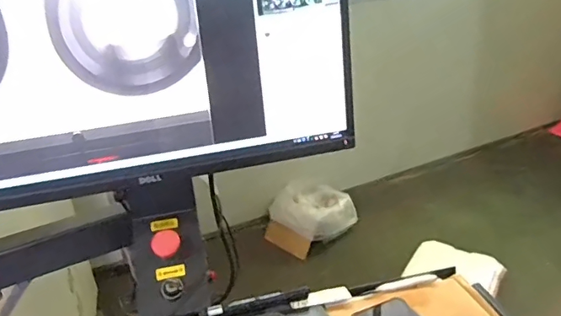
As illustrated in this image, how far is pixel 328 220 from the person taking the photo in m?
2.065

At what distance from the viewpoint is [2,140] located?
21.23 inches

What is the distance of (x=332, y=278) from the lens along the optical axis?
2.139 meters

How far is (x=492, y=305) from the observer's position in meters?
0.633

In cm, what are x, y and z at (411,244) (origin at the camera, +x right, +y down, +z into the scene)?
(59.5, 39.2, 224.5)

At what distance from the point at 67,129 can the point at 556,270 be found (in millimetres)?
2148

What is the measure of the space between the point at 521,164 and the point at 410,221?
23.76 inches

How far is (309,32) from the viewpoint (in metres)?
0.592

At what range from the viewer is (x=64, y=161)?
56.4 cm

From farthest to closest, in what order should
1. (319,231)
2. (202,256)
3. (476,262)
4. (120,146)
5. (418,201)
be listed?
(418,201) > (319,231) > (476,262) > (202,256) > (120,146)

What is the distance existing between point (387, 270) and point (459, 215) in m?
0.425

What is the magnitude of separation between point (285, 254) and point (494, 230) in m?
0.961

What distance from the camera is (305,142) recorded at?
64.0 cm

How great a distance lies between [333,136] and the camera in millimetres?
644

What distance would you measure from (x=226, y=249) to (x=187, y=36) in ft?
1.172

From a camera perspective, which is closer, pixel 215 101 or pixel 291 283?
pixel 215 101

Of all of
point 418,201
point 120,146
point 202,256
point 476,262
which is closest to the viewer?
point 120,146

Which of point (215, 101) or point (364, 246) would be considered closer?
point (215, 101)

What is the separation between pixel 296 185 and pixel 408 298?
61.49 inches

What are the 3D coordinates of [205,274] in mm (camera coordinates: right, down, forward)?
(-111, 172, 718)

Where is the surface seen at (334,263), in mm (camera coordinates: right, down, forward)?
(237, 461, 2157)

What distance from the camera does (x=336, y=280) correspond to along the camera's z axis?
7.020 feet

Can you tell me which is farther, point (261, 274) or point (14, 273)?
point (261, 274)
